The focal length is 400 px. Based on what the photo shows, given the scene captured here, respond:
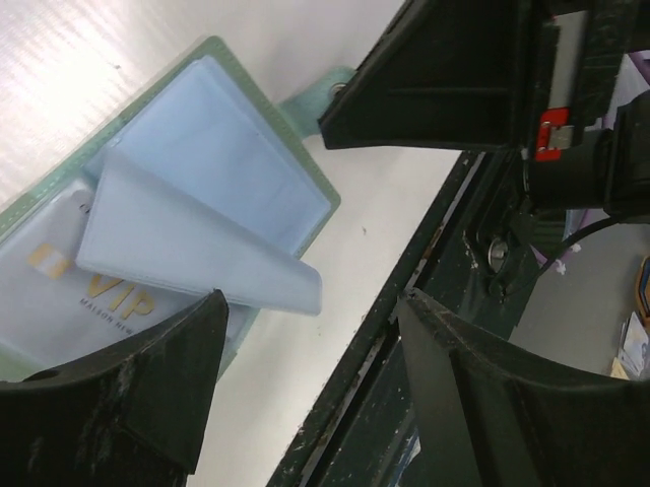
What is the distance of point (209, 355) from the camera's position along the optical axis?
0.408 ft

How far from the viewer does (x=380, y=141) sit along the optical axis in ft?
0.562

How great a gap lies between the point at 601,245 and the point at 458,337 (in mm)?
484

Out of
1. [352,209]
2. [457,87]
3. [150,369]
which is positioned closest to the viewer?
[150,369]

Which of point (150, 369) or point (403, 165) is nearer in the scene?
point (150, 369)

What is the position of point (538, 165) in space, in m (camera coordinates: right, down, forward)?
(0.171, -0.067, 0.320)

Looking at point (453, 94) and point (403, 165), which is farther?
point (403, 165)

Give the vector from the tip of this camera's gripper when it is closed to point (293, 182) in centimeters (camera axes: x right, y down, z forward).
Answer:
(-1.1, -5.2, 5.0)

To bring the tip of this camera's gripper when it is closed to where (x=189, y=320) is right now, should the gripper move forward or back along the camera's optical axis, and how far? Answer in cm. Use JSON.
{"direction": "back", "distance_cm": 4.1}

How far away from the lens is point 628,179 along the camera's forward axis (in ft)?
0.850

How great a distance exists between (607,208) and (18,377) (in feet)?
1.159

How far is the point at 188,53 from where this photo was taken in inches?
6.79

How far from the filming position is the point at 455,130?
15.8 centimetres

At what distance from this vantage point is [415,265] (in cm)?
27.8

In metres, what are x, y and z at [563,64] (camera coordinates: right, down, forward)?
(0.070, -0.054, 0.116)

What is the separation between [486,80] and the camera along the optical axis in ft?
0.461

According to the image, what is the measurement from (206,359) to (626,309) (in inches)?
24.04

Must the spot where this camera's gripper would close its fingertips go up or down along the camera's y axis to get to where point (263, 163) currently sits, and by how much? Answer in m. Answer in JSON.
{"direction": "up", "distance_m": 0.059}

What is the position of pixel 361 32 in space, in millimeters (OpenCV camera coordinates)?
(20, -126, 231)

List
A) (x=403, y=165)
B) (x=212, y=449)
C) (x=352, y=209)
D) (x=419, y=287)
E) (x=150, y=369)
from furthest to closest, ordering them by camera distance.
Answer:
(x=419, y=287), (x=403, y=165), (x=352, y=209), (x=212, y=449), (x=150, y=369)

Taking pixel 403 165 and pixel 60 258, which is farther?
pixel 403 165

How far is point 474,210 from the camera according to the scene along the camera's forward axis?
0.311 m

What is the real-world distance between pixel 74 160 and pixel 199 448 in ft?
0.372

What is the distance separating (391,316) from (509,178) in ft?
0.530

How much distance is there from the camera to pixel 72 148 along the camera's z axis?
0.485ft

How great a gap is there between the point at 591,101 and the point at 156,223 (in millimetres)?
149

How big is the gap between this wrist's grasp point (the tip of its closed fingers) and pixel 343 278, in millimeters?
84
